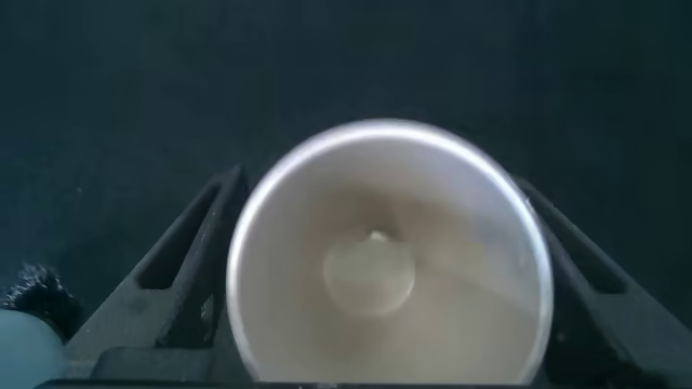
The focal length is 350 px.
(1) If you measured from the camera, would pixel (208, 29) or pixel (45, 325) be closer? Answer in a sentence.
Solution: I'd say pixel (45, 325).
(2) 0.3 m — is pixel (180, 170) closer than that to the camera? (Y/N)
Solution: Y
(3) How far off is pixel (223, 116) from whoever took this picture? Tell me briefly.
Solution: Estimated at 0.205 m.
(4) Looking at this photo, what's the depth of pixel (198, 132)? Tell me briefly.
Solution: Roughly 0.203 m from the viewpoint.
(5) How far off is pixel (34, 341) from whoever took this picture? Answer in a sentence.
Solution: The camera is 0.167 m from pixel (34, 341).
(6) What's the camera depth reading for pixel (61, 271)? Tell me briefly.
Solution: Looks like 0.187 m.
